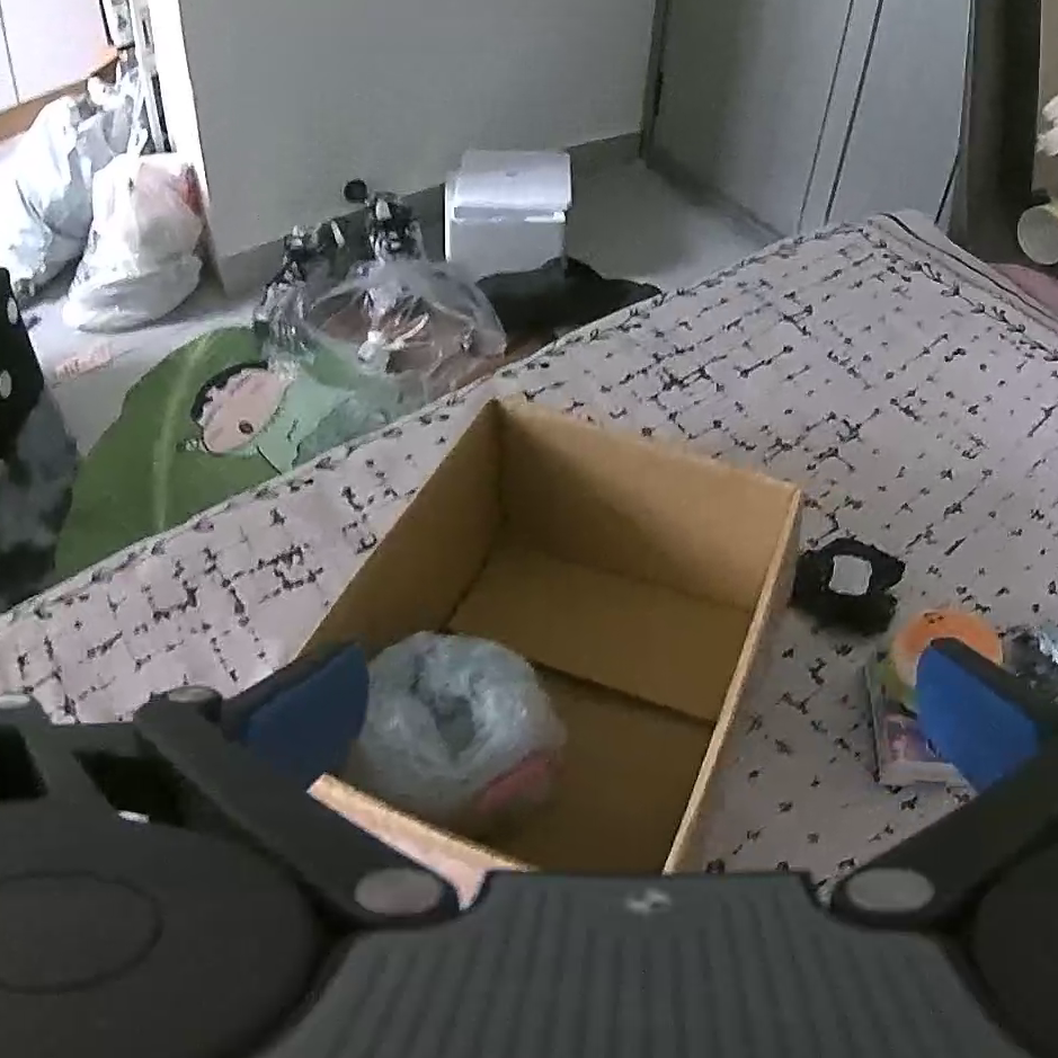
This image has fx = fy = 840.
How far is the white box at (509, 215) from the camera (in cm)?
135.6
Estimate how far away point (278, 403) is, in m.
1.110
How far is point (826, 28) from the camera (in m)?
1.249
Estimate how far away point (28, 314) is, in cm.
117.9
